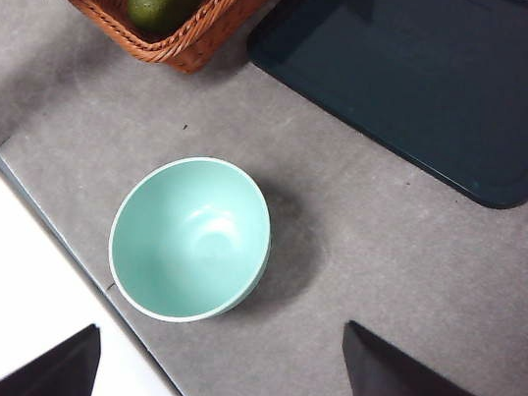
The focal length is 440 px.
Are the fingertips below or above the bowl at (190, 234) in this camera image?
The fingertips appear below the bowl at (190, 234) in the camera image.

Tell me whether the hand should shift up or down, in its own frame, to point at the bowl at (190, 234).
You'd move down.

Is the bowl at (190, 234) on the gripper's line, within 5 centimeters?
Nope.

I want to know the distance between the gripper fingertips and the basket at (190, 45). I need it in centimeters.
I estimate 31.8 centimeters.

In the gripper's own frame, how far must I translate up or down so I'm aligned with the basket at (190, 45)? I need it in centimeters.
Go 8.2 centimeters up.

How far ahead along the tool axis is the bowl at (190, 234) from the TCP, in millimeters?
Approx. 231 millimeters.

